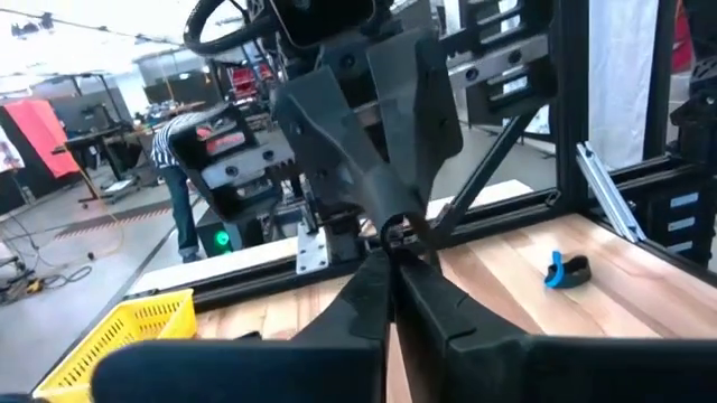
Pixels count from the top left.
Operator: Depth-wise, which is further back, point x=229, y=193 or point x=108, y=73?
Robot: Point x=108, y=73
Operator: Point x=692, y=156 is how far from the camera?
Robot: 0.58 meters
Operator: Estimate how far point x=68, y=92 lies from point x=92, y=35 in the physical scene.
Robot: 0.76 meters
